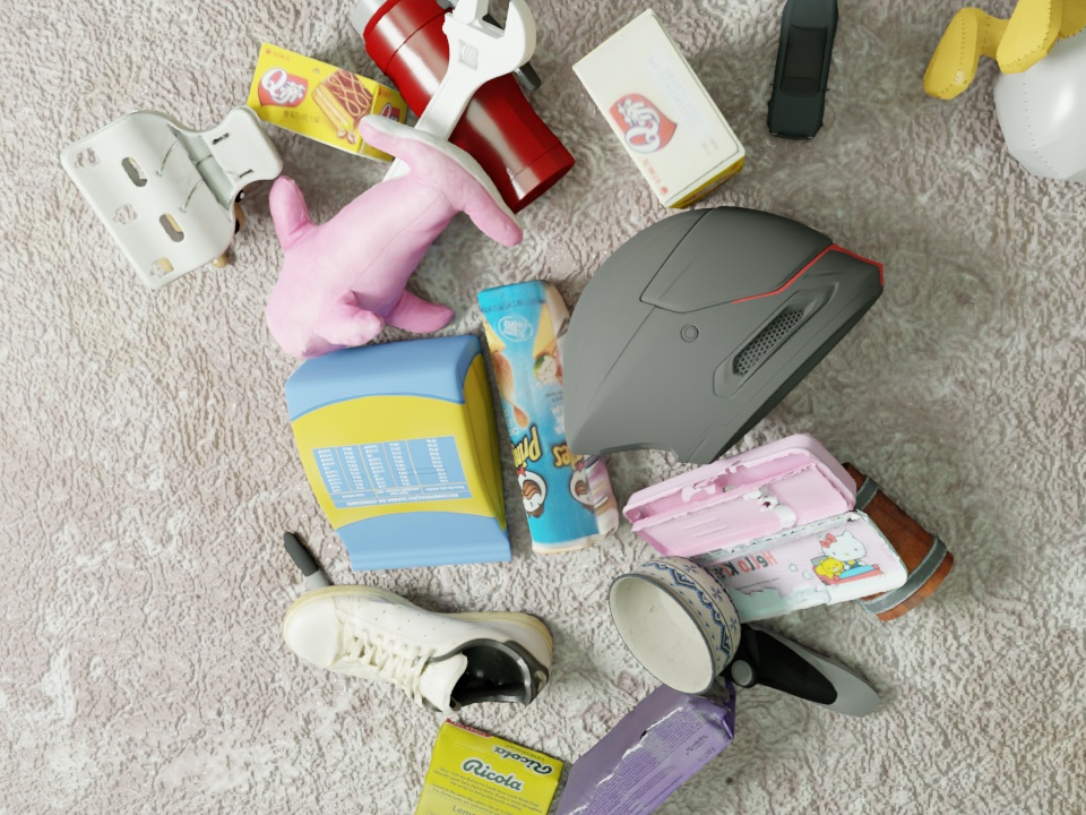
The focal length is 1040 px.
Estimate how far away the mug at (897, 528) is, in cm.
86.2
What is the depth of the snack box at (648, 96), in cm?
74.6
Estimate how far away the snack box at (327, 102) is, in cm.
86.2
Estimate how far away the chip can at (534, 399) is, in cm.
88.3
